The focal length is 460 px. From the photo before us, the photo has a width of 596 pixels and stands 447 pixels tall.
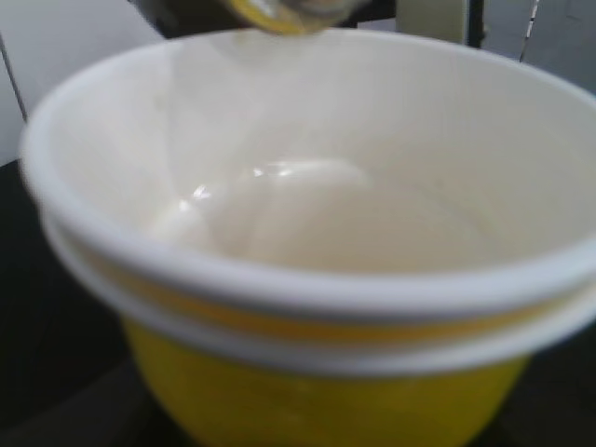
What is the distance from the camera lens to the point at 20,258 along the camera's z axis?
302mm

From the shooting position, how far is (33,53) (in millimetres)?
409

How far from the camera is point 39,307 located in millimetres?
269

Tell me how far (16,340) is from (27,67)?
266mm

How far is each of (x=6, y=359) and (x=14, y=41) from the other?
0.281 metres

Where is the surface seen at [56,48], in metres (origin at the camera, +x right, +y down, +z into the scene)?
(-0.222, -0.146, 0.424)

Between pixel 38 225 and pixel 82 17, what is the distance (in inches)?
8.79

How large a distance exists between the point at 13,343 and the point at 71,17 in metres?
0.313

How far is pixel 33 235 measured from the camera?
1.049ft

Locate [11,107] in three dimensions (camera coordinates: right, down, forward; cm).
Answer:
(-24.8, -8.7, 40.1)

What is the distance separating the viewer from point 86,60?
446 millimetres

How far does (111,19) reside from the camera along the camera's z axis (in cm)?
46.2

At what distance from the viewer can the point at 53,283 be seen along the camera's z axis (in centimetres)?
28.3

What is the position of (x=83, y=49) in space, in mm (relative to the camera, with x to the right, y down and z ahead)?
(-206, -152, 444)

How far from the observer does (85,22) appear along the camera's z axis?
0.441 meters

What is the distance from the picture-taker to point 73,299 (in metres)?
0.271

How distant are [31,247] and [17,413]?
0.126m

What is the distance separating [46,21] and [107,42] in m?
0.061
